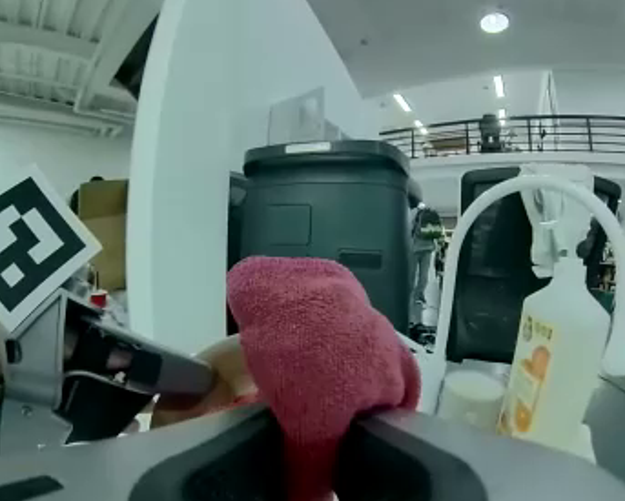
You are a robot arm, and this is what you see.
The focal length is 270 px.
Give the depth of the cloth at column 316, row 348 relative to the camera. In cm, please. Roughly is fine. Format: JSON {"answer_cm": 8}
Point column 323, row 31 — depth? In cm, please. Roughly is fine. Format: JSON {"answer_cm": 277}
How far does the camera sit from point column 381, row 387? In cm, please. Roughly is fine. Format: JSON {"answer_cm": 8}
